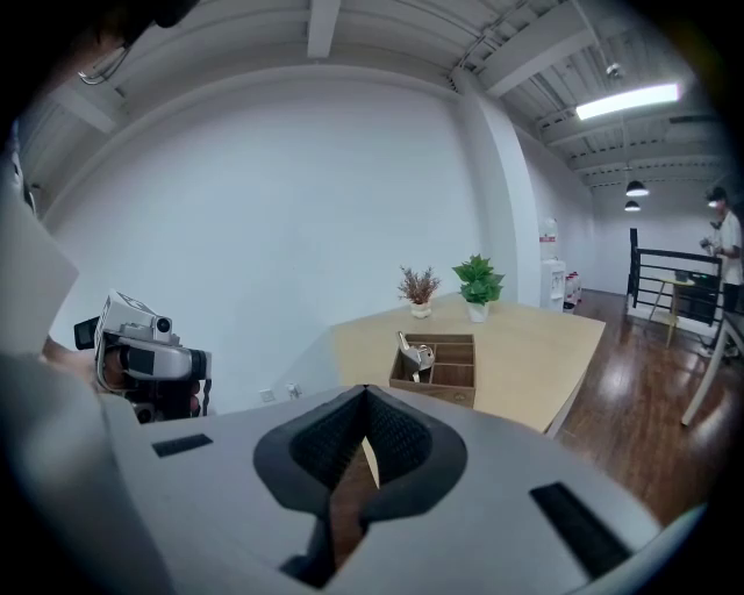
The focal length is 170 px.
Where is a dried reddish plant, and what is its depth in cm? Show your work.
Pixel: (416, 288)
Endpoints: (418, 304), (419, 274)
Size in pixels = sqrt((419 - 418)^2 + (304 - 274)^2) = 30 px
Actual size: about 15.0 cm
Depth = focal length * actual size / size in pixels = 170 * 15.0 / 30 = 85.0 cm
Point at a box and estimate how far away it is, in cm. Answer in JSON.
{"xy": [450, 379], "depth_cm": 36.2}
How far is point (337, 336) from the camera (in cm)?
88.1
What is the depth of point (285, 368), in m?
1.015
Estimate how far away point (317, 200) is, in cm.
91.9
